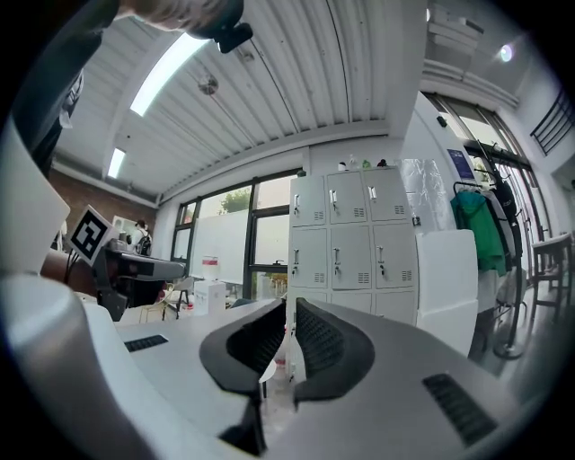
> closer to camera: point (x=252, y=176) or point (x=182, y=256)?
point (x=252, y=176)
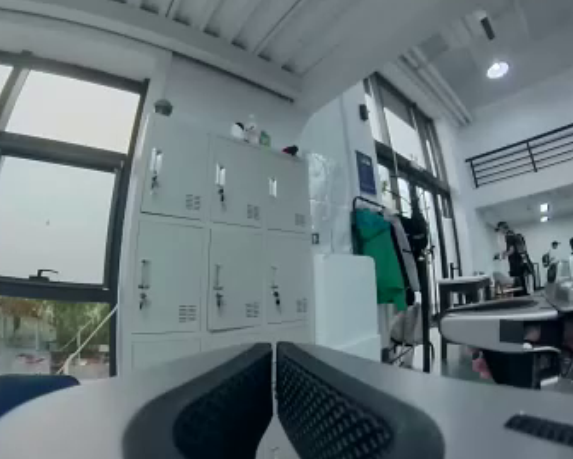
> closer to camera: point (x=367, y=122) or point (x=382, y=123)?
point (x=367, y=122)
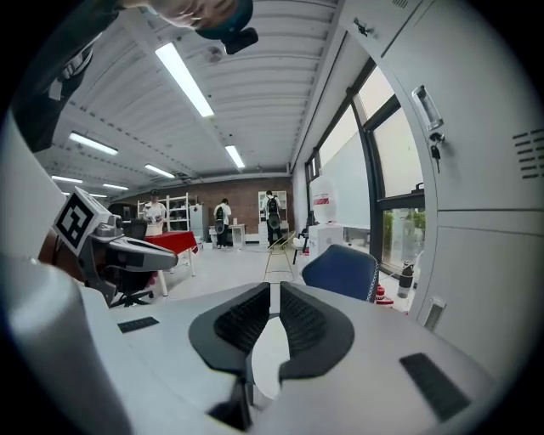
> closer to camera: point (x=302, y=158) or point (x=341, y=184)?
point (x=341, y=184)
